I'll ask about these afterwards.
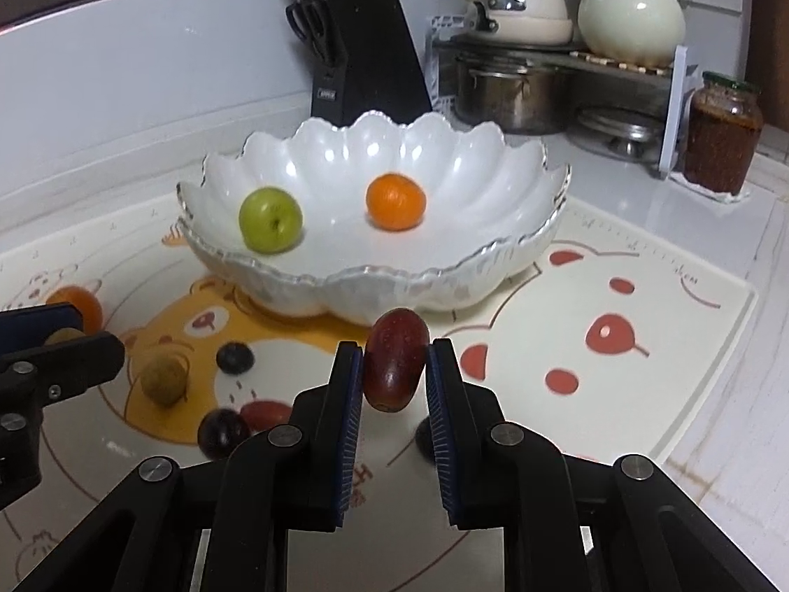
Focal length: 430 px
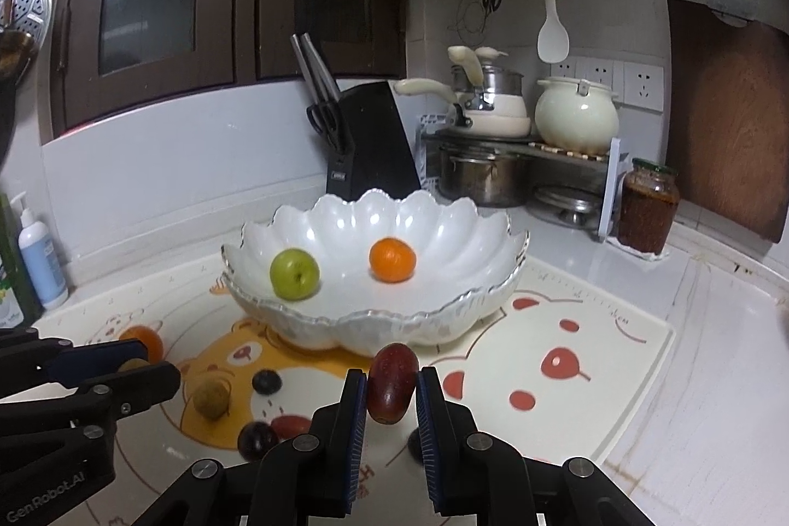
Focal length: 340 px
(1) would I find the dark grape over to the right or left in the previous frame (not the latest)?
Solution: left
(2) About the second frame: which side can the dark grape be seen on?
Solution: left
